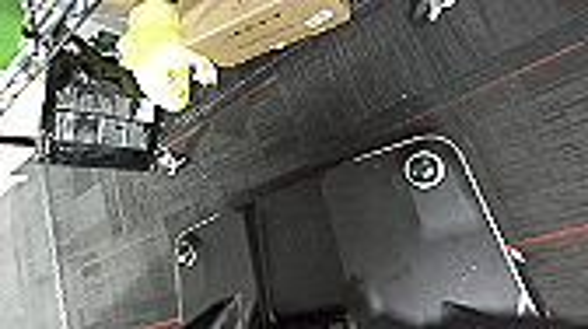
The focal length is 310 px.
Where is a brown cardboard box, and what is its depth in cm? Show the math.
Location: (264, 26)
Edges: (180, 33), (320, 33)
Size in pixels = 320 − 180 = 140 px
Actual size ≈ 28.8 cm
Depth = focal length × actual size ÷ size in pixels = 310 × 28.8 ÷ 140 = 63.8 cm
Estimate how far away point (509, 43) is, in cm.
64.4
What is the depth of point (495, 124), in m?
0.656
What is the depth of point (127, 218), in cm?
124.5
